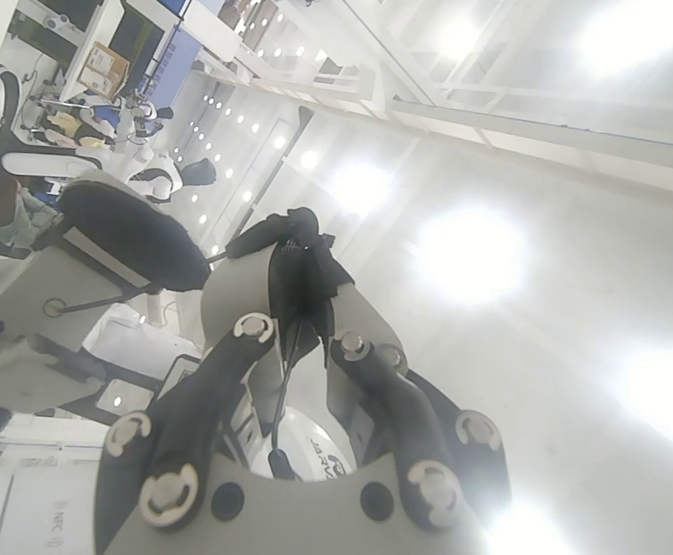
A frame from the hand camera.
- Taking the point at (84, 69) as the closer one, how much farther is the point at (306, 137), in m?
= 4.68
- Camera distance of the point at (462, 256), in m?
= 3.80
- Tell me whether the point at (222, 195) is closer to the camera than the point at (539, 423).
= no
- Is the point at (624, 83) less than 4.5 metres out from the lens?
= yes
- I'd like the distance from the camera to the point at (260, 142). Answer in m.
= 6.59
